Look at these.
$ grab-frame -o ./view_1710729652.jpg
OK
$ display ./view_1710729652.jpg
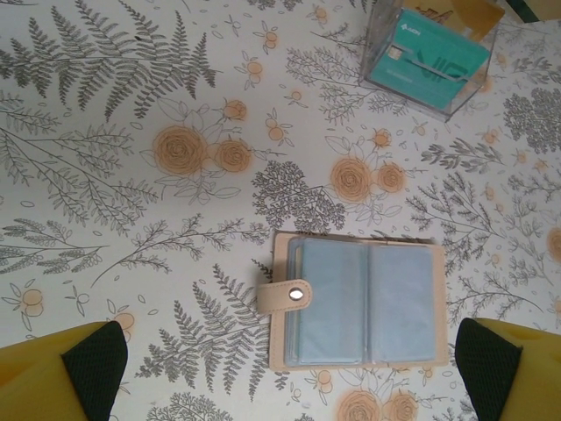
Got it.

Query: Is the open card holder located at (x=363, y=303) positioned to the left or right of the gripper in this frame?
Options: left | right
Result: right
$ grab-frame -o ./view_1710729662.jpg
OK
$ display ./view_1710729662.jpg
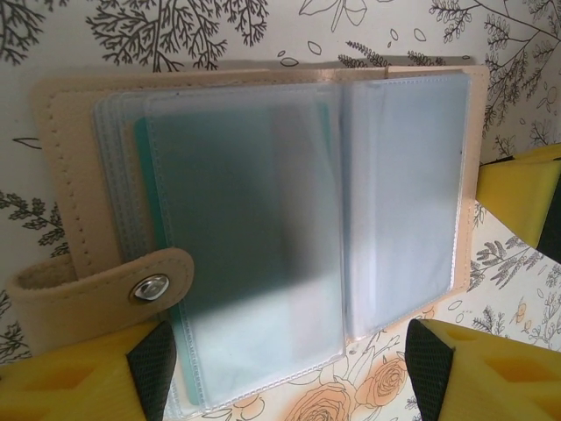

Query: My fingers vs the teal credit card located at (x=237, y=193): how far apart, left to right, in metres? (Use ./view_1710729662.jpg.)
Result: 0.015 m to the left.
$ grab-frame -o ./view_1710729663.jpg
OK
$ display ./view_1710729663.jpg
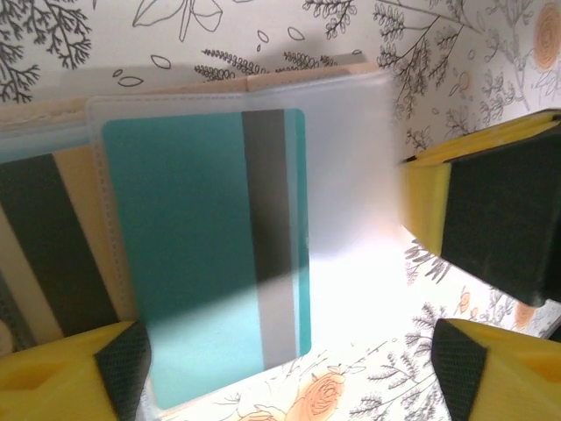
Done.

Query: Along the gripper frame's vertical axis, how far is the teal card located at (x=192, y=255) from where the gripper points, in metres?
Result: 0.017 m up.
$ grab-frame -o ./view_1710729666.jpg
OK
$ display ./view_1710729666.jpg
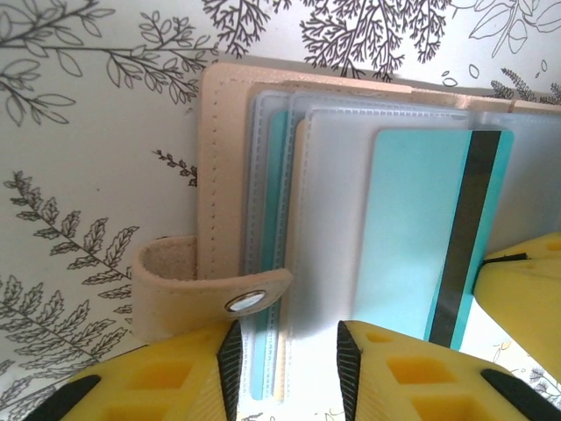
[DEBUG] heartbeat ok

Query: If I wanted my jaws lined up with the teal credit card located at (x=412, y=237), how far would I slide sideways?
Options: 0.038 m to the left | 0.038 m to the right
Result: 0.038 m to the right
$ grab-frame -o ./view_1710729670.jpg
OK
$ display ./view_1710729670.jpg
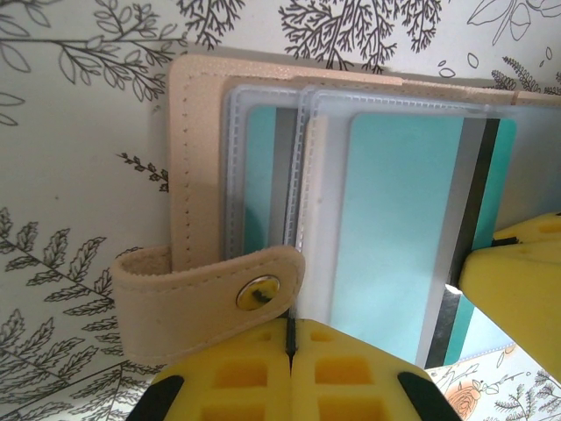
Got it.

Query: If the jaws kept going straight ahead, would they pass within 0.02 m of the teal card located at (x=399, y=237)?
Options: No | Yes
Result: No
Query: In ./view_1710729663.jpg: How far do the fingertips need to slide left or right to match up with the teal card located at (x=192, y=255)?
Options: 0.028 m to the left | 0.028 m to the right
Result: 0.028 m to the left
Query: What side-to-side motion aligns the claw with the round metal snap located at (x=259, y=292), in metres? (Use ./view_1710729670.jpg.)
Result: 0.007 m to the left.
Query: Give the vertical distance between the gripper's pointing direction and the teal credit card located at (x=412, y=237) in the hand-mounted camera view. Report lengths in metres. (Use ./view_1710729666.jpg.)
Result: 0.018 m up.
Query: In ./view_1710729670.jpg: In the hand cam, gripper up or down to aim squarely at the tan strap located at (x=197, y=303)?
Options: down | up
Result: up
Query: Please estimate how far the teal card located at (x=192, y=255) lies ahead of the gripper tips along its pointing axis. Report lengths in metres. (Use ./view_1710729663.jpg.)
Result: 0.014 m.
